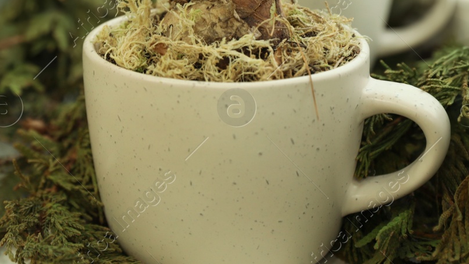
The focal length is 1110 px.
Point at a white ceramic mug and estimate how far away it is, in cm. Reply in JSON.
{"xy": [242, 166], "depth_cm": 36.3}
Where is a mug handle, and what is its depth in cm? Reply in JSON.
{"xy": [421, 165], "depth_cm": 38.6}
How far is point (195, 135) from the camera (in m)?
0.36
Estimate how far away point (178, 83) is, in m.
0.36
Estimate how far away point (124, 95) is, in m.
0.37
